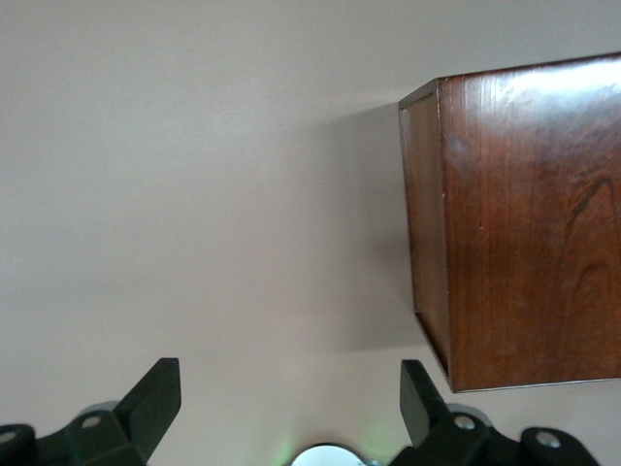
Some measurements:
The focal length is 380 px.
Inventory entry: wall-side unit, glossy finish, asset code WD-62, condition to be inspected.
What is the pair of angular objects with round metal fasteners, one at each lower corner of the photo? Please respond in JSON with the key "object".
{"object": "robot gripper fingers"}
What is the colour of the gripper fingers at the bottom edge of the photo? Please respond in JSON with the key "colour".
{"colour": "black"}
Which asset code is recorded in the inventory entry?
Asset code WD-62
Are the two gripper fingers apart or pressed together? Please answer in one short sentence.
The two gripper fingers are apart.
Under 0.9 m from the camera, point (525, 369)?
Yep
